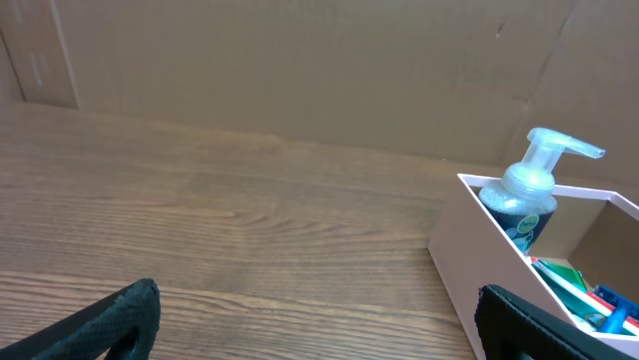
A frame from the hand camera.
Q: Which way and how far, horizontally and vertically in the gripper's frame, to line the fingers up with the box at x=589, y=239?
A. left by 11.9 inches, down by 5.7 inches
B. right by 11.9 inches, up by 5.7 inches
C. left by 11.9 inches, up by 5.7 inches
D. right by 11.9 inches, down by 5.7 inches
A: D. right by 11.9 inches, down by 5.7 inches
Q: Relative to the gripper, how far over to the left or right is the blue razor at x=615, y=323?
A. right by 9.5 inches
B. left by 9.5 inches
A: A. right by 9.5 inches
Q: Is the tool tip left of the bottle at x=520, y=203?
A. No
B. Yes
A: B. Yes
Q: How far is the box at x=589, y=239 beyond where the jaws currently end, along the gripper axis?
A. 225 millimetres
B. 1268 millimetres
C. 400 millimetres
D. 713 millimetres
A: A. 225 millimetres
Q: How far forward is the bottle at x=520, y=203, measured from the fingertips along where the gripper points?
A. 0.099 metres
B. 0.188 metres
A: B. 0.188 metres
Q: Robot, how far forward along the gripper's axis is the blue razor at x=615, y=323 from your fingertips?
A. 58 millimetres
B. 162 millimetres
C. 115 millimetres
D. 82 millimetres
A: C. 115 millimetres
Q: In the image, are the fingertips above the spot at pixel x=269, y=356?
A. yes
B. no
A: A. yes
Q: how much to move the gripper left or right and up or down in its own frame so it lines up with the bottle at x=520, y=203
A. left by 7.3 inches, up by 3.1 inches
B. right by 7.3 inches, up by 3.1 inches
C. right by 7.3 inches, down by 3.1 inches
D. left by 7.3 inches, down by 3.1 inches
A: C. right by 7.3 inches, down by 3.1 inches
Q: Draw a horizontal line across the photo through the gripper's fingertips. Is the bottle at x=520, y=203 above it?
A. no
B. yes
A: B. yes
